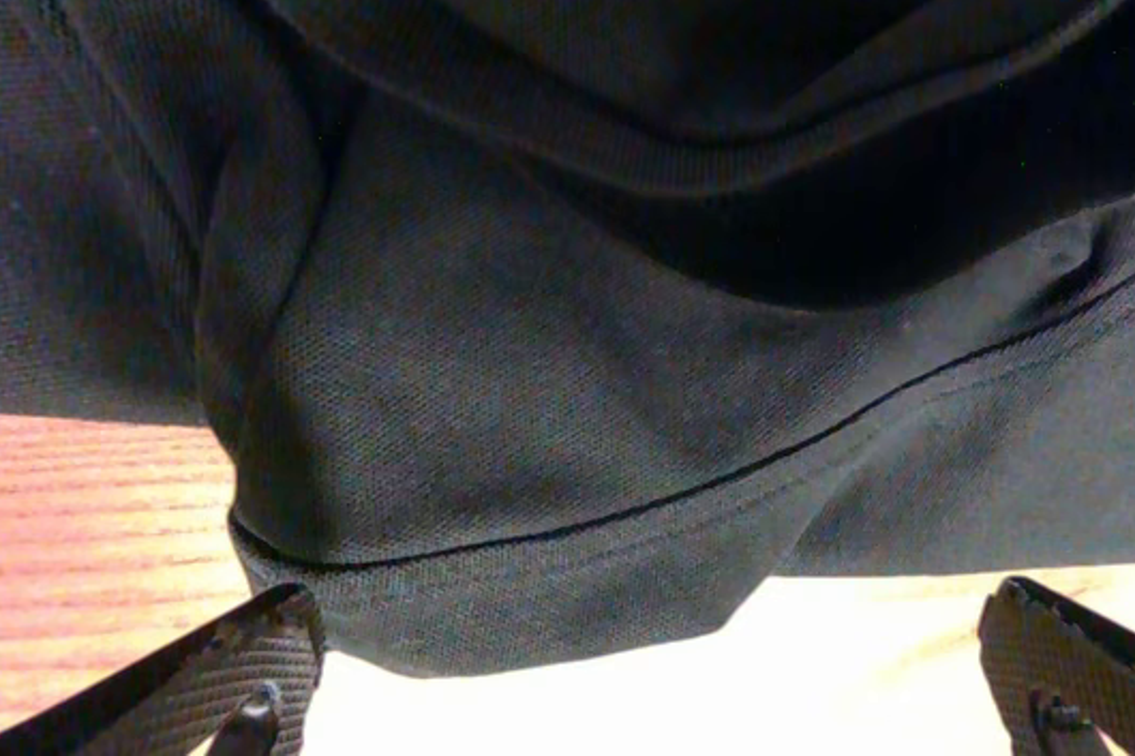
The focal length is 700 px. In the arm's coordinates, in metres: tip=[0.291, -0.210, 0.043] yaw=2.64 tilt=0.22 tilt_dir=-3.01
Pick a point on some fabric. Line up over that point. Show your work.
Fabric: at (628, 335)
Spot straight below the gripper: (613, 490)
Offset right in the picture ≈ 0.003 m
Offset up in the picture ≈ 0.027 m
Picture right, in the arm's axes = (cos(yaw), sin(yaw)) = (cos(2.64), sin(2.64)) = (-0.877, 0.481)
Picture up, in the arm's axes = (-sin(yaw), cos(yaw)) = (-0.481, -0.877)
Move = offset right × picture right + offset up × picture up = 0.003 × (-0.877, 0.481) + 0.027 × (-0.481, -0.877) = (-0.016, -0.022) m
Target = tip + move = (0.291, -0.210) + (-0.016, -0.022) = (0.275, -0.232) m
Length of the move = √((-0.016)² + (-0.022)²) = 0.027 m
Lined up before moving (within 0.02 m)? 0.027 ≥ 0.02, so no
